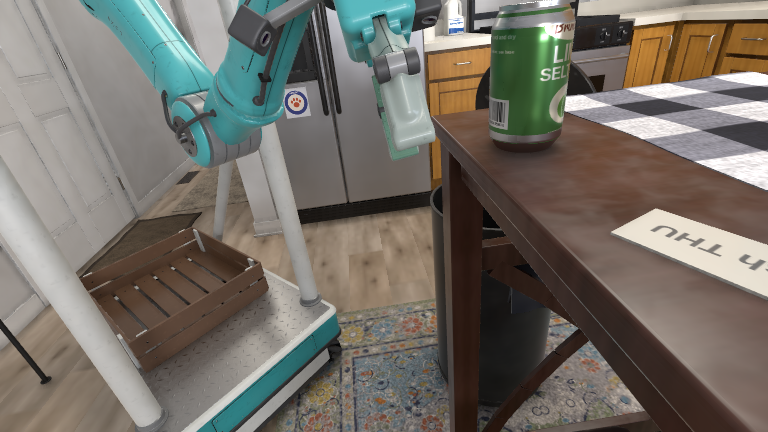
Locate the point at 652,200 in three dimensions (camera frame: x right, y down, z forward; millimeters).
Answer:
(176, -10, 239)

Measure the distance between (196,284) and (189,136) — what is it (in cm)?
104.9

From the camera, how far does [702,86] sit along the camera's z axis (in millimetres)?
483

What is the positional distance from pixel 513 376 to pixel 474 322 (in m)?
0.539

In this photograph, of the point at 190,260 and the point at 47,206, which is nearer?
the point at 190,260

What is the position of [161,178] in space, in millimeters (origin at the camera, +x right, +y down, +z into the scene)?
(-1814, -306, 2977)

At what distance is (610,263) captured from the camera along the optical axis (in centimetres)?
18.8

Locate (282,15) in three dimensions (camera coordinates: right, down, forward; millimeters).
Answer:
(-74, -147, 268)

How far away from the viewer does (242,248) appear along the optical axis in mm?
2070

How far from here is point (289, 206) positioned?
1051 mm

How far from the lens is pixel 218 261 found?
4.895 ft

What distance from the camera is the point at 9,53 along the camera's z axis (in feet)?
5.867

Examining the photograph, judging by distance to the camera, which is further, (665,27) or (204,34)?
(665,27)

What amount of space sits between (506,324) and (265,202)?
156.7cm

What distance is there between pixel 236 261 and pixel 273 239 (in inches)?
28.49

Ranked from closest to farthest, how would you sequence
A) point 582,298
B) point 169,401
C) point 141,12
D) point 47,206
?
point 582,298 < point 141,12 < point 169,401 < point 47,206

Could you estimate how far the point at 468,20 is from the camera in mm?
2457

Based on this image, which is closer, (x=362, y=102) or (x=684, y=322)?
(x=684, y=322)

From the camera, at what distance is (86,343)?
0.738 meters

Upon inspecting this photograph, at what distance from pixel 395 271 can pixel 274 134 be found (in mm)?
971

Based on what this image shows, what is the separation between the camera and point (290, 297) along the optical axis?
126.5cm

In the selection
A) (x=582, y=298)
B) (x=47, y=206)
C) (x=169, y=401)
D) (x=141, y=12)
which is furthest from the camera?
(x=47, y=206)

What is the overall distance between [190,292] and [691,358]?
1463mm
